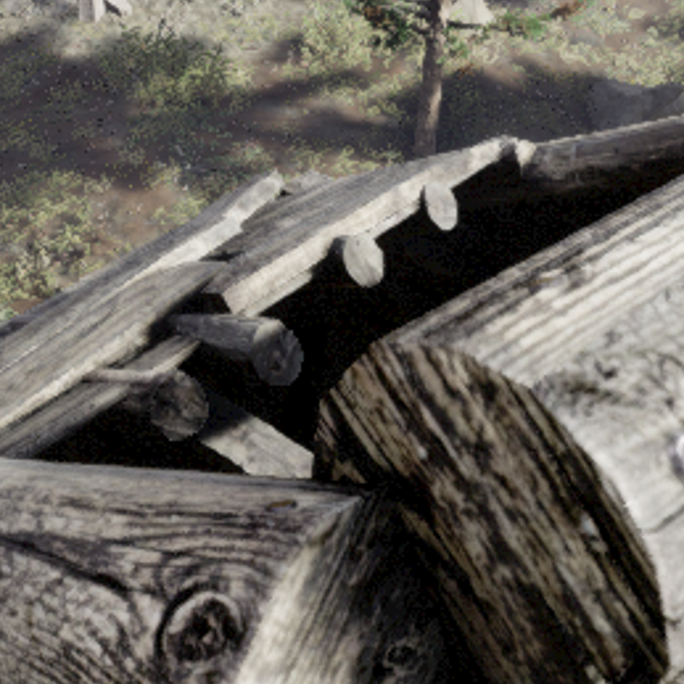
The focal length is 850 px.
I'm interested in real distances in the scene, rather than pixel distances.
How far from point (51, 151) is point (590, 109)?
8974 millimetres

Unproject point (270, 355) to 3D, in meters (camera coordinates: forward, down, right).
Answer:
(3.81, 0.08, -0.32)

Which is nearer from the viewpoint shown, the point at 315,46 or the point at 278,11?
the point at 315,46

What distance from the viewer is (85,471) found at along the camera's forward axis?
51.8 inches

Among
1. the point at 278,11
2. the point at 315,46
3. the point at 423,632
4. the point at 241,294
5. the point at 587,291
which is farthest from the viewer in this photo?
the point at 278,11

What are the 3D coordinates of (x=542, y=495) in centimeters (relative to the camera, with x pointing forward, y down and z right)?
(71, 13, 17)

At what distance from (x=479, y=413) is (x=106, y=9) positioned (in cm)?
1774

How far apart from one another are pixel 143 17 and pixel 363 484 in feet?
56.9

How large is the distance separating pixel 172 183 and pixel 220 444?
863 cm

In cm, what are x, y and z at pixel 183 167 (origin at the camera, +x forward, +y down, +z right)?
(1312, -255, -238)

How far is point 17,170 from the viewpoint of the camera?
528 inches

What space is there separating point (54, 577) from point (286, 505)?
0.36m

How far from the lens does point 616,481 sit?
649 millimetres

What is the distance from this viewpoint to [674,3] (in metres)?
17.3

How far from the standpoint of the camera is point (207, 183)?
12752 millimetres

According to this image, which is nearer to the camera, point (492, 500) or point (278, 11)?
point (492, 500)

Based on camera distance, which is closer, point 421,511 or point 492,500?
point 492,500

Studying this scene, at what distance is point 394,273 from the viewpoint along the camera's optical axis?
6.90 meters

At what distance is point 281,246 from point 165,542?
3666 millimetres

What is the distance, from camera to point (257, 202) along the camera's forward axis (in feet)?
21.0

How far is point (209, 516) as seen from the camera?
0.92 m

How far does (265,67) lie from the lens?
15.4 meters

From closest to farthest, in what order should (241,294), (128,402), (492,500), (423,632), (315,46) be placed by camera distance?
(492,500)
(423,632)
(128,402)
(241,294)
(315,46)
